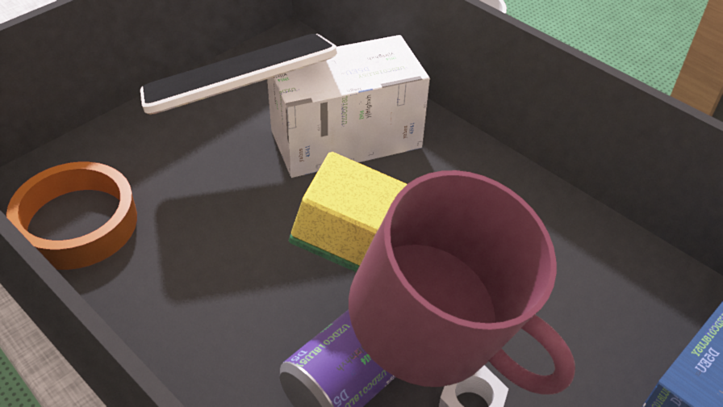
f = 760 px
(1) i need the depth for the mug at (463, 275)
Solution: 45.9 cm.
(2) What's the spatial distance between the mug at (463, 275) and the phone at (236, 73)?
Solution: 24.2 cm.
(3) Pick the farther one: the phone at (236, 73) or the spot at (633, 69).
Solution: The spot at (633, 69).
